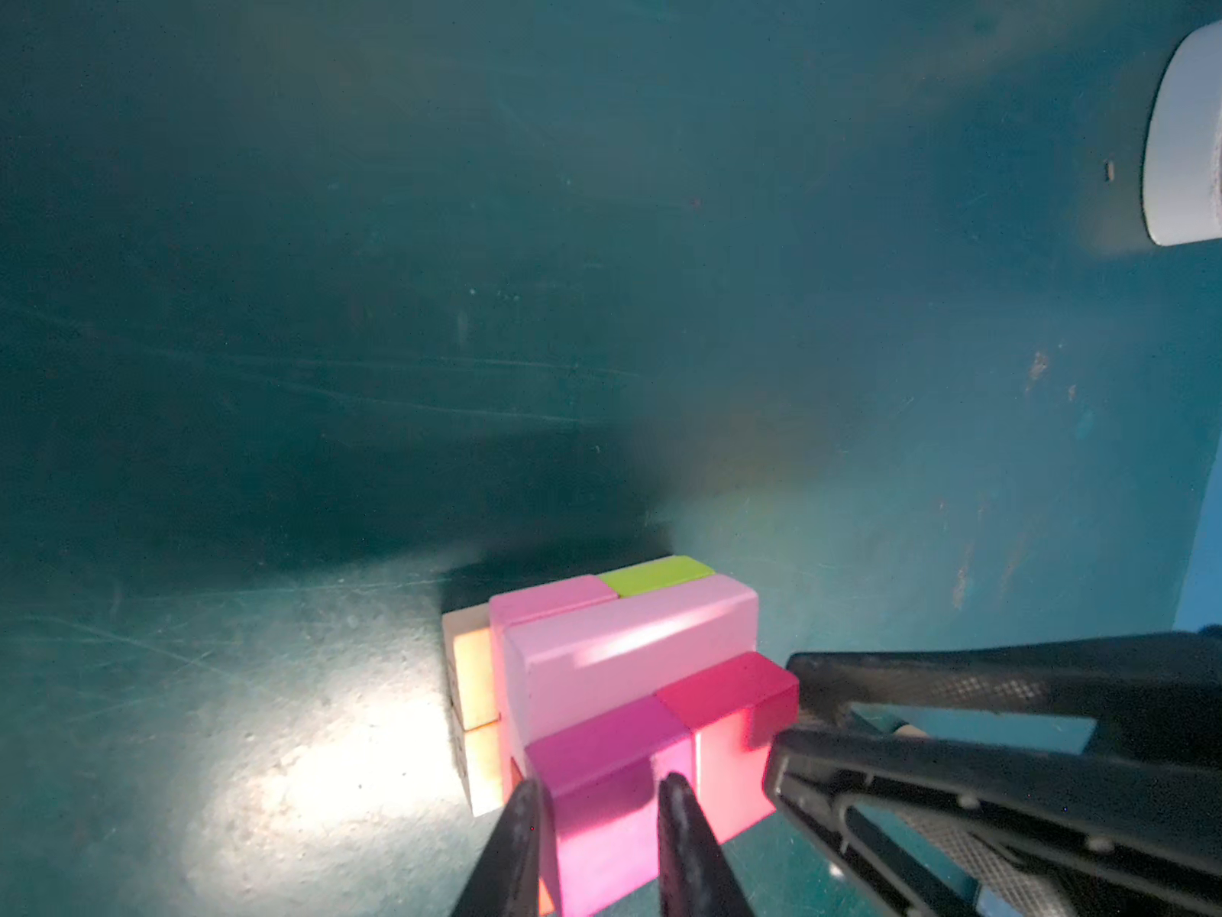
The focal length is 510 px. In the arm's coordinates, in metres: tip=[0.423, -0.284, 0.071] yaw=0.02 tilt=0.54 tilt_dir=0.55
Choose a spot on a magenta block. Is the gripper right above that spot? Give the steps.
Magenta block: at (605, 793)
Spot straight below the gripper: (595, 796)
Offset right in the image ≈ 0.001 m
Offset up in the image ≈ 0.001 m
Image right, in the arm's axes = (cos(yaw), sin(yaw)) = (cos(0.02), sin(0.02)) = (1.000, 0.020)
Image up, in the arm's axes = (-sin(yaw), cos(yaw)) = (-0.020, 1.000)
Move = offset right × image right + offset up × image up = 0.001 × (1.000, 0.020) + 0.001 × (-0.020, 1.000) = (0.001, 0.001) m
Goal = tip + move = (0.423, -0.284) + (0.001, 0.001) = (0.424, -0.283) m
Length of the move = √(0.001² + 0.001²) = 0.001 m
Lined up (within 0.02 m)? 0.001 < 0.02, so yes
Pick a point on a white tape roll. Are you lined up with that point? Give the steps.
White tape roll: at (1216, 127)
Spot straight below the gripper: (595, 796)
Offset right in the image ≈ 0.327 m
Offset up in the image ≈ 0.177 m
Image right, in the arm's axes = (cos(yaw), sin(yaw)) = (cos(0.02), sin(0.02)) = (1.000, 0.020)
Image up, in the arm's axes = (-sin(yaw), cos(yaw)) = (-0.020, 1.000)
Move = offset right × image right + offset up × image up = 0.327 × (1.000, 0.020) + 0.177 × (-0.020, 1.000) = (0.323, 0.184) m
Goal = tip + move = (0.423, -0.284) + (0.323, 0.184) = (0.746, -0.100) m
Length of the move = √(0.323² + 0.184²) = 0.372 m
Lined up (within 0.02 m)? 0.372 ≥ 0.02, so no
